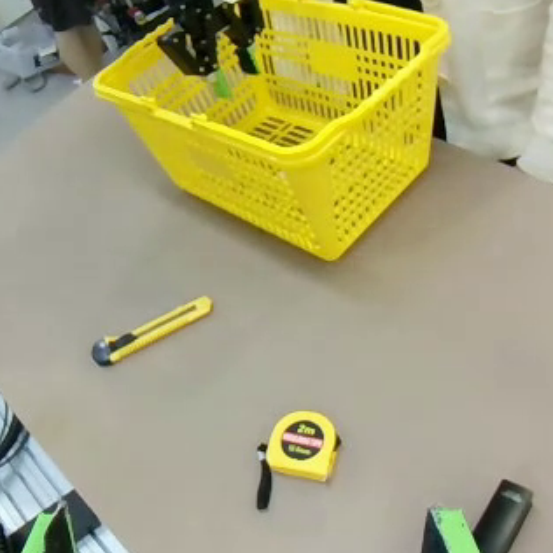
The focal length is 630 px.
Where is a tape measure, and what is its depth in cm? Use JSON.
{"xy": [301, 450], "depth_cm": 54.3}
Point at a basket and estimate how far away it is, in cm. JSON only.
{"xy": [324, 97], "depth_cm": 78.4}
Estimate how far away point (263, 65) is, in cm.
82.7
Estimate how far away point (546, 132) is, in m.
0.68
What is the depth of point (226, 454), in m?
0.59
